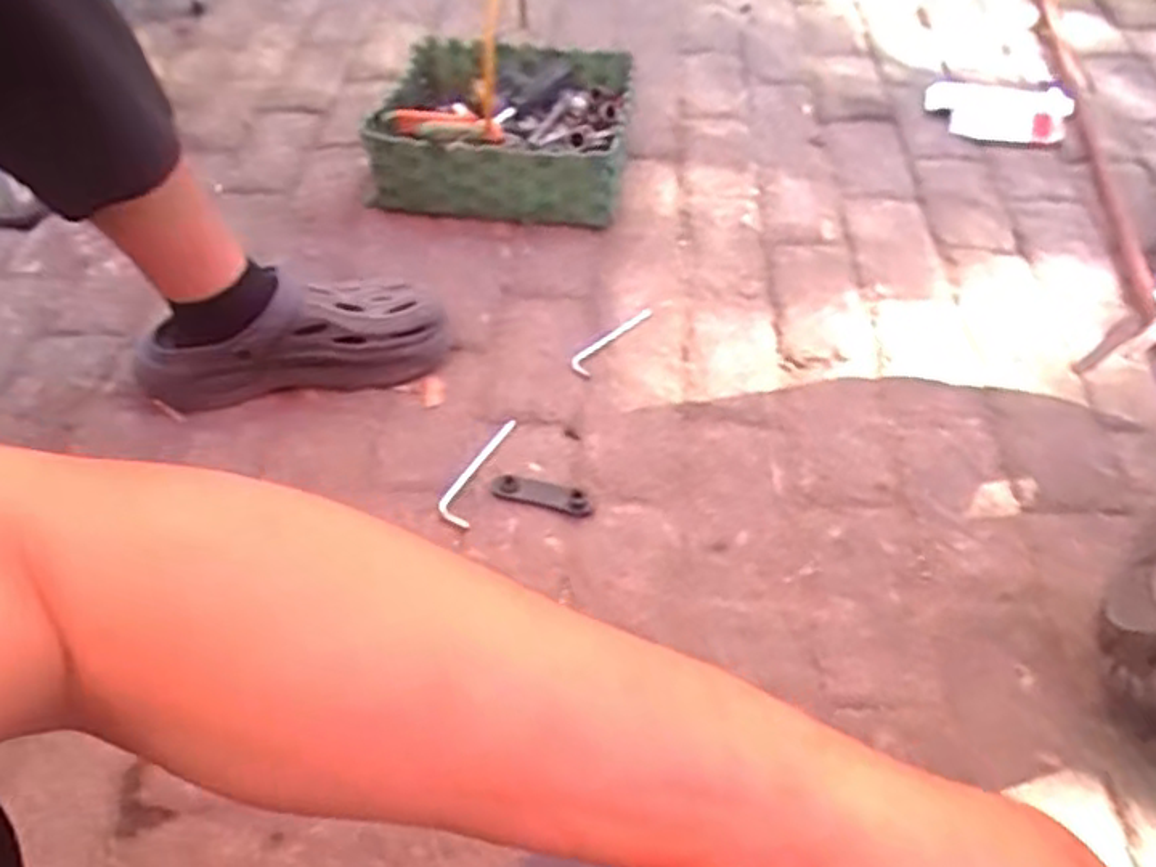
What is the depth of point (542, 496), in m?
0.859
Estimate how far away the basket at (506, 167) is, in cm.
121.4
